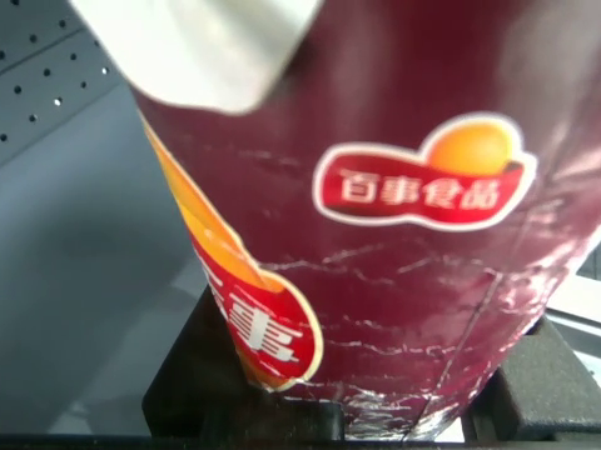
- point (65, 103) depth estimate: 321 mm
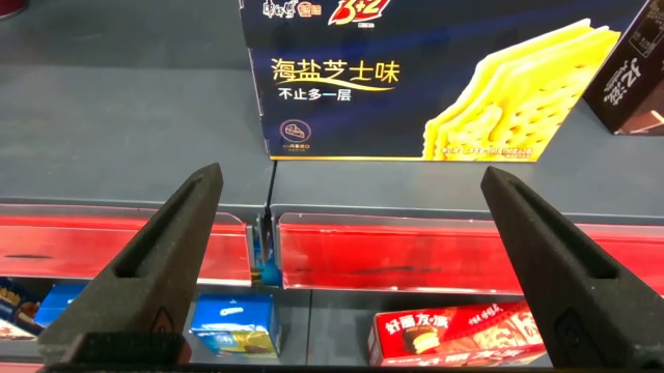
- point (265, 187) depth estimate: 195 mm
